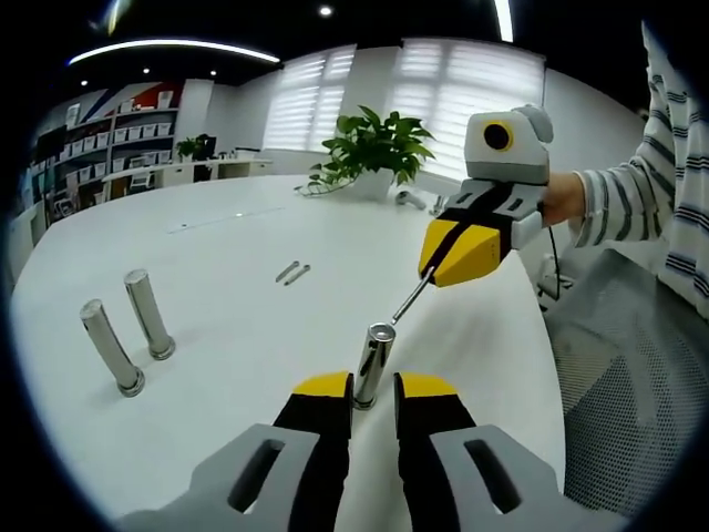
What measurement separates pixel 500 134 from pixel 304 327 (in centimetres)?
23.0

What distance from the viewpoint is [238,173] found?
278.6 centimetres

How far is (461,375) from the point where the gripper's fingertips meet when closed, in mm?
97

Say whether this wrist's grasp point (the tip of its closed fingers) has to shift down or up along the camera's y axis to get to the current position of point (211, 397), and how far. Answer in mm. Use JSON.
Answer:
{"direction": "down", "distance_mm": 21}

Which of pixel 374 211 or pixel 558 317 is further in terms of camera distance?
pixel 374 211

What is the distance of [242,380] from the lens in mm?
128

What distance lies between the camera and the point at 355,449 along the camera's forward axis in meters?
0.106

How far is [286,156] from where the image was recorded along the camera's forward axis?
326.8 centimetres

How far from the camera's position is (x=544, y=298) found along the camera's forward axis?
1.793m

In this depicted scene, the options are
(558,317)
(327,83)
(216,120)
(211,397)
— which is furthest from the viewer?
(216,120)

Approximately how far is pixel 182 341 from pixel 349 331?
145 millimetres

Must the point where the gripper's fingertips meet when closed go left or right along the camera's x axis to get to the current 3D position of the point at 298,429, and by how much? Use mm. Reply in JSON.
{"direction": "left", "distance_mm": 27}

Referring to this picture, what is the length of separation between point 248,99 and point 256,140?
1.227 m

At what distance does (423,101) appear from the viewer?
2.077 meters

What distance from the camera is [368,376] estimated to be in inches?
4.65

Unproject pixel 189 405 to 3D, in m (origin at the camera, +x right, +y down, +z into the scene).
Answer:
(-0.112, 0.083, 0.096)

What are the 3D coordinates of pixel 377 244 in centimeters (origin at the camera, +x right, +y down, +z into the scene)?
(1.2, -4.7, 41.5)

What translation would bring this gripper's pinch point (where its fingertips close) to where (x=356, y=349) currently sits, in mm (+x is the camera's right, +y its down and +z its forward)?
(-15, 5, 66)

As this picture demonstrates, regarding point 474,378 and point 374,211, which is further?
point 374,211

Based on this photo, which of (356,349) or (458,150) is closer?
(356,349)

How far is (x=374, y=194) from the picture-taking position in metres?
0.847

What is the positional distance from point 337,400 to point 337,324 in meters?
0.125

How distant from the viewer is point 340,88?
251.2 cm

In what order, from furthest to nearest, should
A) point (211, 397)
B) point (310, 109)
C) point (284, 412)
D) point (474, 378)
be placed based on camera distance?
point (310, 109), point (474, 378), point (211, 397), point (284, 412)

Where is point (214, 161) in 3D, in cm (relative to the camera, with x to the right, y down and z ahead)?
(-206.9, -145.3, 236.6)

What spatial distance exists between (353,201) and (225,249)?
21.10 inches

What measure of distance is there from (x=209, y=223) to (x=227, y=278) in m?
0.217
